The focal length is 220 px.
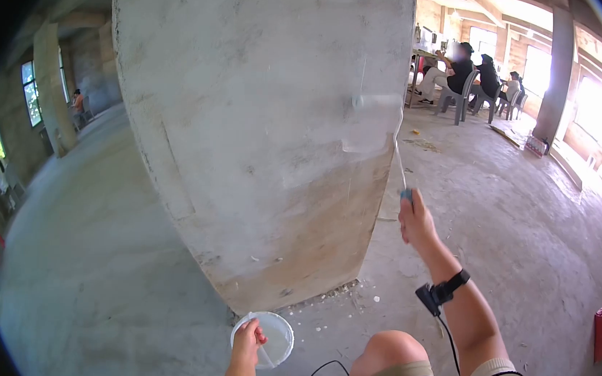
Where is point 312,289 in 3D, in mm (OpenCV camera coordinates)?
(40, 367, 751)

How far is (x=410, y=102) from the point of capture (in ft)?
9.009

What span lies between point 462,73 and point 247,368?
11.199 feet

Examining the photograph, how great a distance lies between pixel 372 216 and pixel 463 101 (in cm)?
295.5

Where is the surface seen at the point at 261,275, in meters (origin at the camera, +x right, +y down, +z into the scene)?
(-0.113, 0.242, 0.578)

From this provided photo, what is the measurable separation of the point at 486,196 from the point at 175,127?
1.878 m

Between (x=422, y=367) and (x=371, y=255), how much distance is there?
68.1 centimetres

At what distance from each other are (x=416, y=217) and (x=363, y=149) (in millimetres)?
176

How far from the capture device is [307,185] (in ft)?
1.462

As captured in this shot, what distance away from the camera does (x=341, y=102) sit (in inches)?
14.29

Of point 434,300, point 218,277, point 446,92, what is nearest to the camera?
point 434,300

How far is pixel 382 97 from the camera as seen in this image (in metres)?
0.382

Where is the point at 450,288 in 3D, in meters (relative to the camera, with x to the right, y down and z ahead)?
(0.249, 0.166, 0.282)

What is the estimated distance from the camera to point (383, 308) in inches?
29.82

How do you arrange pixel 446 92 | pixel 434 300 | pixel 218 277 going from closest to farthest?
1. pixel 434 300
2. pixel 218 277
3. pixel 446 92

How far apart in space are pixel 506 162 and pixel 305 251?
8.469 feet

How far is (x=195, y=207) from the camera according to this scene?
14.80 inches

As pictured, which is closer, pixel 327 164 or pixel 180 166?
pixel 180 166

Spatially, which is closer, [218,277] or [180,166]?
[180,166]

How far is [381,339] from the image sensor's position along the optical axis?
35.9 centimetres

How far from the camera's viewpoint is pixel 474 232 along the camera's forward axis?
0.964 metres

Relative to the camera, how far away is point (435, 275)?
1.021 ft
